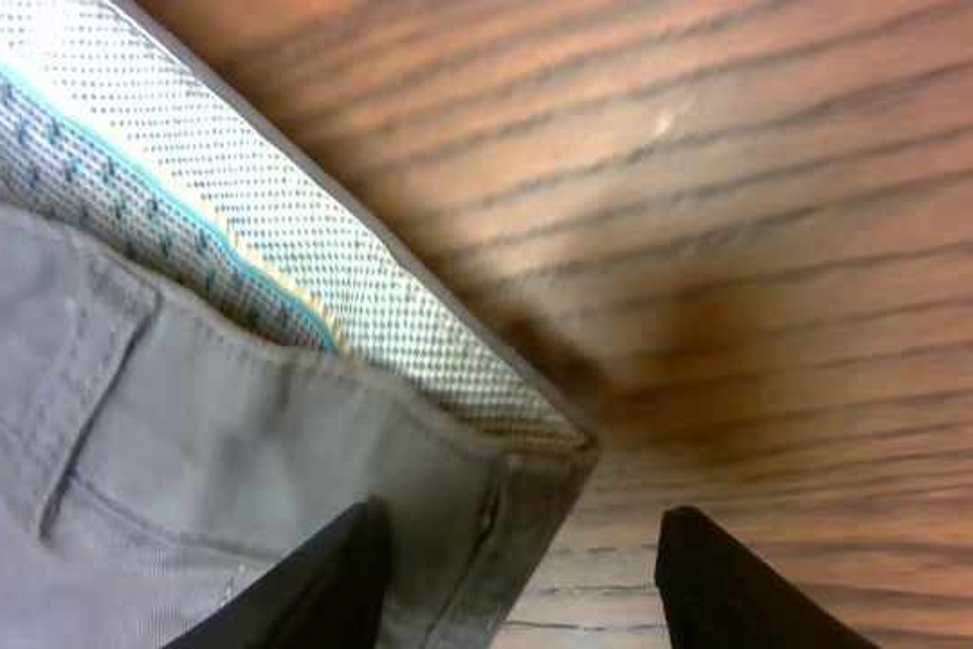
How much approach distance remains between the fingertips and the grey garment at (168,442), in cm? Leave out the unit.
3.0

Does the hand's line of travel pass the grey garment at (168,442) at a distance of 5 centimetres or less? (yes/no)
No

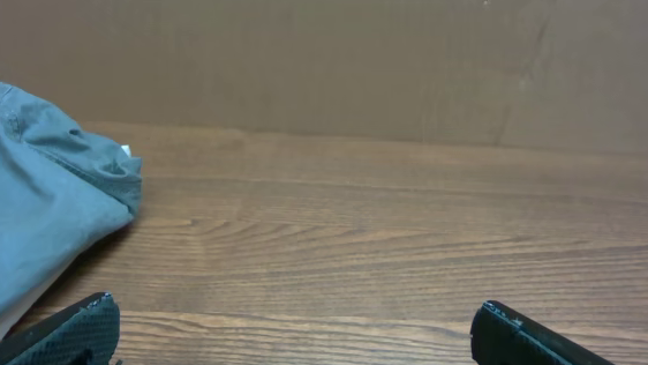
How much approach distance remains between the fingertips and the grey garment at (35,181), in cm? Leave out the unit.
19.1

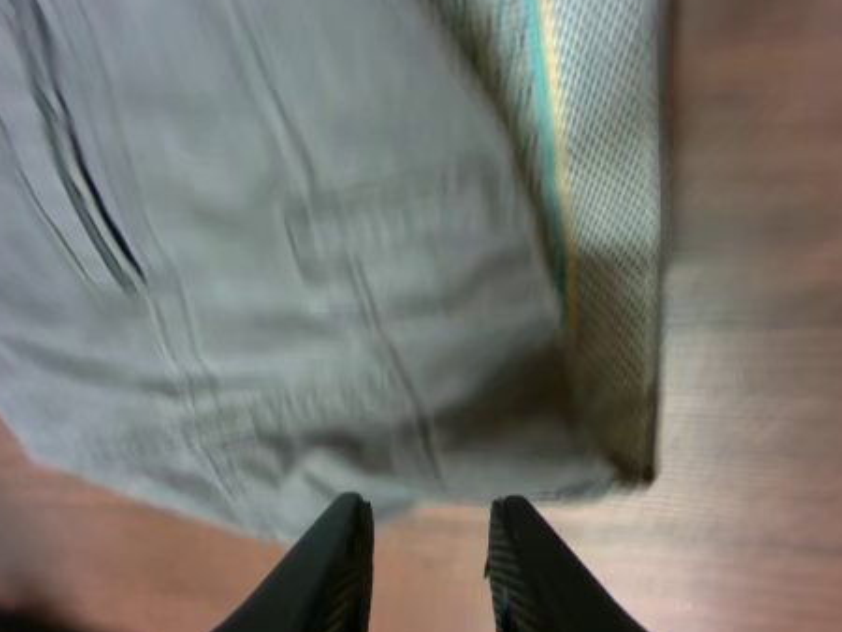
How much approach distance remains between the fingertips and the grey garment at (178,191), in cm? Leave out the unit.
11.3

